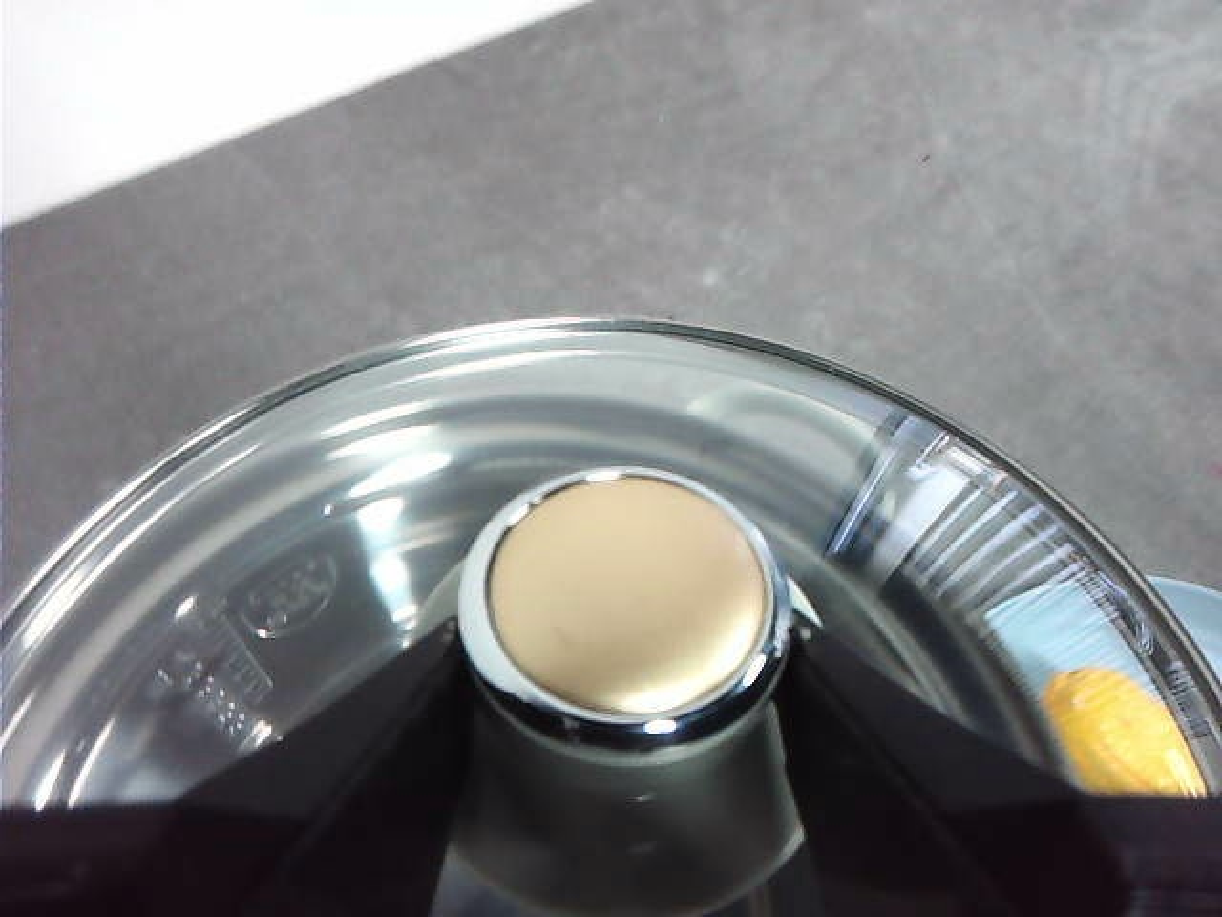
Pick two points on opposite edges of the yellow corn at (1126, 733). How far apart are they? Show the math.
Physical span ≈ 2.1 cm
Edges: (1067, 759), (1171, 715)
Apparent span = √((1171 − 1067)² + (759 − 715)²) = 113 px
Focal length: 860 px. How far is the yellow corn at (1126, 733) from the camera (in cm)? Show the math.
Distance from the camera = focal length × physical span ÷ apparent span = 860 × 2.1 ÷ 113 = 16.0 cm
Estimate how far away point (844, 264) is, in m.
0.491
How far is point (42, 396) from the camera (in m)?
0.419
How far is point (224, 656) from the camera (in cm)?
19.4
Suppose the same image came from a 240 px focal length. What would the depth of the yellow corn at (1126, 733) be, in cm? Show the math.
Distance from the camera = focal length × physical span ÷ apparent span = 240 × 2.1 ÷ 113 = 4.5 cm
